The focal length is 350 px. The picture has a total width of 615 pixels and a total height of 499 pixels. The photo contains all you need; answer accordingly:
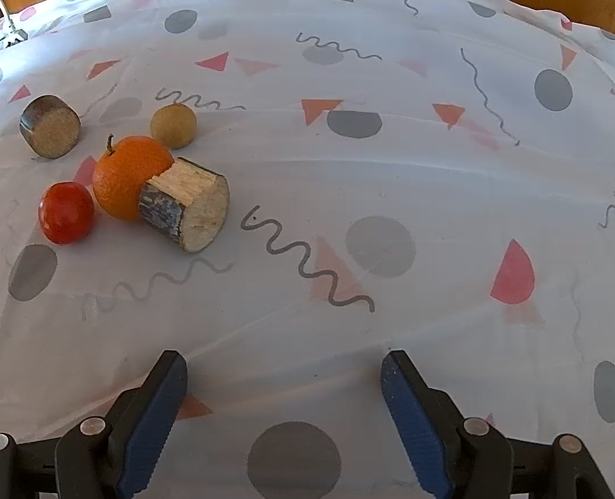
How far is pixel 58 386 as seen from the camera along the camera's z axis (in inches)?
4.19

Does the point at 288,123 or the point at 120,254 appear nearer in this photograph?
the point at 120,254

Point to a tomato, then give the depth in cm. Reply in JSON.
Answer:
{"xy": [66, 219], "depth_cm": 13.0}

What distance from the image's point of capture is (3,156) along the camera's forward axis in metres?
0.175

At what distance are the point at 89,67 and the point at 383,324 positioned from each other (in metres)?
0.298

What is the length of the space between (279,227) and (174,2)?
0.866ft

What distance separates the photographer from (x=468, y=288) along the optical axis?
140mm

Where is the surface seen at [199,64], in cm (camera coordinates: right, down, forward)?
(-7.6, -13.6, 22.4)

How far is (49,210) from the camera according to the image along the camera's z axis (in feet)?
0.420

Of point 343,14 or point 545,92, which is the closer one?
point 545,92

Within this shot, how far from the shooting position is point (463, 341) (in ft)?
0.417

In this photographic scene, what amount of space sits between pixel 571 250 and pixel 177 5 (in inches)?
14.06

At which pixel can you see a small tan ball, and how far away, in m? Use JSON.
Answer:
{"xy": [173, 125], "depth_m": 0.165}

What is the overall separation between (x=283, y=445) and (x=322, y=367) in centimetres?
3.1

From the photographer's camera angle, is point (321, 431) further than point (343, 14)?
No

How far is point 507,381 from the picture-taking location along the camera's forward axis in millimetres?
118

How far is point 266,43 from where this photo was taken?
0.239 m

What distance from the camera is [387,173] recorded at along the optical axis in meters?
0.170

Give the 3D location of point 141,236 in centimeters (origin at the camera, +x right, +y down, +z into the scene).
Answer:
(-7.4, -0.6, 14.6)
